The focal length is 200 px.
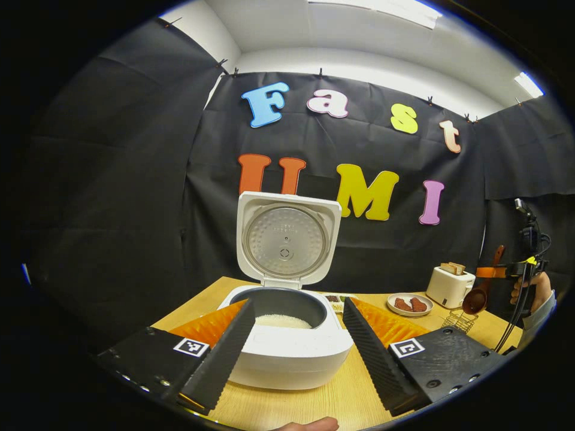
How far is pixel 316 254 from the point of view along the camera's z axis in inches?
16.66

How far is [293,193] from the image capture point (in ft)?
2.81

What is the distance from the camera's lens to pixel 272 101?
82.7cm

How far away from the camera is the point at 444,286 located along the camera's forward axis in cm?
51.1

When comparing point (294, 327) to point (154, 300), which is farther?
point (154, 300)

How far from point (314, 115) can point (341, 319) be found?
0.98 meters

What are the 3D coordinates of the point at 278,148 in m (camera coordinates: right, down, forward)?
(-0.048, -0.356, 0.843)

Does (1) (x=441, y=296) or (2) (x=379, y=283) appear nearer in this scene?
(1) (x=441, y=296)

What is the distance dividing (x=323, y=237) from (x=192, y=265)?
0.75 meters

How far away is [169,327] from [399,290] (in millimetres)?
1070

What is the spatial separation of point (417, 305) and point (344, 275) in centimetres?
42.5

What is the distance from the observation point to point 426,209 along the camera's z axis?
81.8 cm

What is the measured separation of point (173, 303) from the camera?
73.2 cm

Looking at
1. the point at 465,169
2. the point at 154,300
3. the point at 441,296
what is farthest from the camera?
the point at 465,169

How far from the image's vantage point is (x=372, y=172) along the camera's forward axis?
32.77 inches

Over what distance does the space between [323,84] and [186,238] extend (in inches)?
45.49

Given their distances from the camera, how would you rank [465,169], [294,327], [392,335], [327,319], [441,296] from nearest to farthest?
[392,335] → [327,319] → [294,327] → [441,296] → [465,169]

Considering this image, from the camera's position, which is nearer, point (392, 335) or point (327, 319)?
point (392, 335)

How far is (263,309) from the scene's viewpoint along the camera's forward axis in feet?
1.36

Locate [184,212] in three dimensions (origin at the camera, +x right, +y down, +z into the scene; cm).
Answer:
(-49.8, -2.0, 82.7)

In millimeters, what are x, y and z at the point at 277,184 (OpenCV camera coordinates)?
(-49, -161, 855)

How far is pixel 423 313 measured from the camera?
1.445ft

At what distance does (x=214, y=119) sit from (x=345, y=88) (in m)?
0.73
